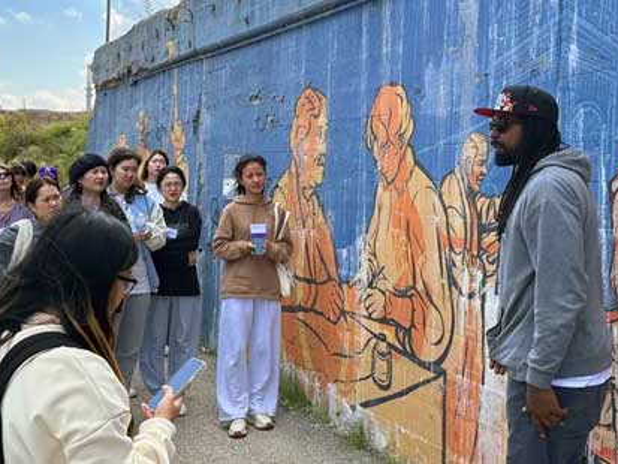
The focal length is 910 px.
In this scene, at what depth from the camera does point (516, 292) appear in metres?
2.98

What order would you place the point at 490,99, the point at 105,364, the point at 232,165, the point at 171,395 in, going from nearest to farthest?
the point at 105,364 → the point at 171,395 → the point at 490,99 → the point at 232,165

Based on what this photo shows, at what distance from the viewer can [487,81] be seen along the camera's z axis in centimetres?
439

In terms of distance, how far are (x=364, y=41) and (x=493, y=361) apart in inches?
115

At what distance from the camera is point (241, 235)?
5.87 metres

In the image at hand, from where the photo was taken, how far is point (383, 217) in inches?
207

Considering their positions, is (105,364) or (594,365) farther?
(594,365)

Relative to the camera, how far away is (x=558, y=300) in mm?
2787

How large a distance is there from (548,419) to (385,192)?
253 cm

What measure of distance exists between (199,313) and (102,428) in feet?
15.1

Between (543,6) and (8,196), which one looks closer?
(543,6)

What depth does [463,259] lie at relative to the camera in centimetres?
443

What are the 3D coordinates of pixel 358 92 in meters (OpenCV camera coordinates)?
(0.30, -0.86, 5.60)

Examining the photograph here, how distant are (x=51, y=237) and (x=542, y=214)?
5.10ft

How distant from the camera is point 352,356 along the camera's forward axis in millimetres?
5582

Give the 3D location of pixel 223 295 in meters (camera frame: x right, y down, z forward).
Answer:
(-0.56, 0.42, 5.93)

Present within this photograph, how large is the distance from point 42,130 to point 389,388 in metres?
31.3

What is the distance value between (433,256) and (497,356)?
167cm

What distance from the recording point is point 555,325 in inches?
109

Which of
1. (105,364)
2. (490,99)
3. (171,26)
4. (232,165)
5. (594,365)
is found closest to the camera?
(105,364)

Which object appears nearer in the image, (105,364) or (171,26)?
(105,364)

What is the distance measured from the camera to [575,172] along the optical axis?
2.94m

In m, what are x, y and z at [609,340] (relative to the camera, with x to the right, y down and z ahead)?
(0.97, 0.35, 2.96)
